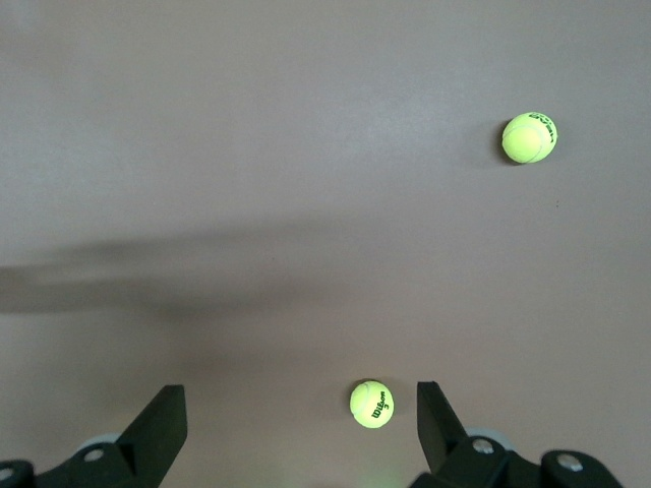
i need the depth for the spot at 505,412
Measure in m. around 0.64 metres
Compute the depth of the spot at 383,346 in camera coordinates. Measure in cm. around 63 centimetres
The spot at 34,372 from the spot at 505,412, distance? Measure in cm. around 79 centimetres
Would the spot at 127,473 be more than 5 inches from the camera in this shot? nope
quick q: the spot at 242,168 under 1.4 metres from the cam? yep
